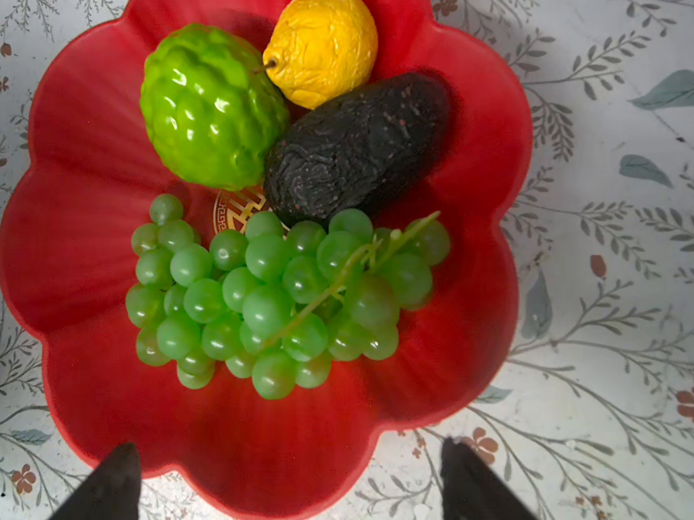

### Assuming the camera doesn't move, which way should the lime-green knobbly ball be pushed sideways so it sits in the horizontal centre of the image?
right

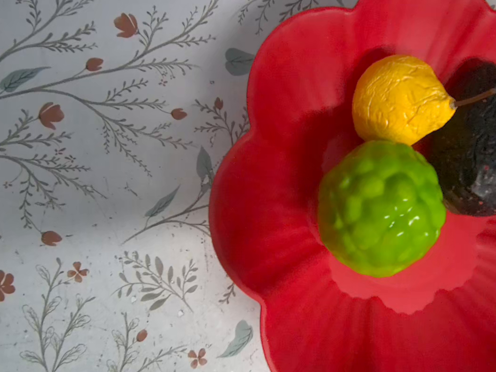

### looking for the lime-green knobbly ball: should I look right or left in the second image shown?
right

